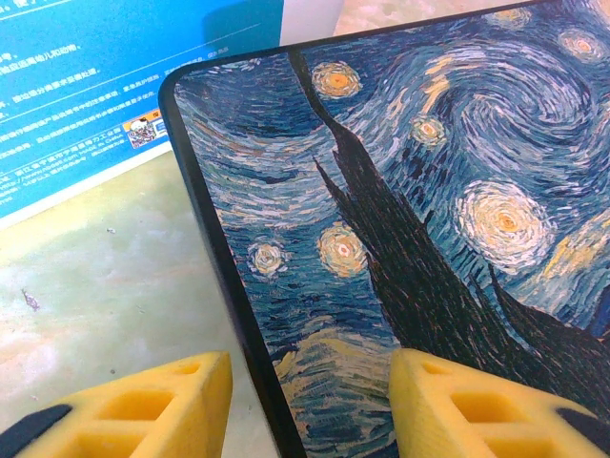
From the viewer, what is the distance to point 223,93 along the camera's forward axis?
0.399ft

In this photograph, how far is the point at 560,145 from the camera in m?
0.132

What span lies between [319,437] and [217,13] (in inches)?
5.86

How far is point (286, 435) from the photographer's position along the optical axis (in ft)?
0.278

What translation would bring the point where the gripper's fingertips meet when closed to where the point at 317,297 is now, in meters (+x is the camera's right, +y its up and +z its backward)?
(0.002, 0.012, -0.003)

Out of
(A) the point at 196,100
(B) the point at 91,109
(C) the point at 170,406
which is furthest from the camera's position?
(B) the point at 91,109

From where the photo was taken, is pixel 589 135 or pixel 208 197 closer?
pixel 208 197

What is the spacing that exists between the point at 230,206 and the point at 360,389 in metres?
0.059

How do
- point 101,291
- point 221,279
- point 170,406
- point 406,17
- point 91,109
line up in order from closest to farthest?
point 170,406 < point 221,279 < point 91,109 < point 101,291 < point 406,17

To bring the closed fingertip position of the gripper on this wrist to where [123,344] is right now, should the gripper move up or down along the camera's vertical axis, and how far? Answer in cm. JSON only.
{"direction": "down", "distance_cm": 2.2}

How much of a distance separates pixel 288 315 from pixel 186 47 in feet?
0.381

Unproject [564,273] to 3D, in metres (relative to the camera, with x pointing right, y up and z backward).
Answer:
(0.078, -0.013, -0.111)

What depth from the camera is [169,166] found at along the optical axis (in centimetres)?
20.3

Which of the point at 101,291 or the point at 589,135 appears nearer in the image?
the point at 589,135

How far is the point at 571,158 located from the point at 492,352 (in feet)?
0.257

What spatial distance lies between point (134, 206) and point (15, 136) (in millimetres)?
64

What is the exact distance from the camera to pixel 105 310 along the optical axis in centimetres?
17.0

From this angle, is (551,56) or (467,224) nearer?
(467,224)

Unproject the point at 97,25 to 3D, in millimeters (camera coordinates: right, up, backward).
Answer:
(-66, 65, -119)

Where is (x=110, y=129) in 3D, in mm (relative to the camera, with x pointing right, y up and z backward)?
(-83, 42, -158)

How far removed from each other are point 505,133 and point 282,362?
108mm

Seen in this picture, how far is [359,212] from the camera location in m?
0.110

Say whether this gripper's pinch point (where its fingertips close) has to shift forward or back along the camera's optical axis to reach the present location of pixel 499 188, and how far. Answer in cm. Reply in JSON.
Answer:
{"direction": "forward", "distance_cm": 2.5}

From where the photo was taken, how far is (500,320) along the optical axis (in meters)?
0.103

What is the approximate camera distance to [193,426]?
0.068 meters

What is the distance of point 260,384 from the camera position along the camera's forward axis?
0.089 metres

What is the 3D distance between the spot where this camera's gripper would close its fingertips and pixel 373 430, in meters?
0.024
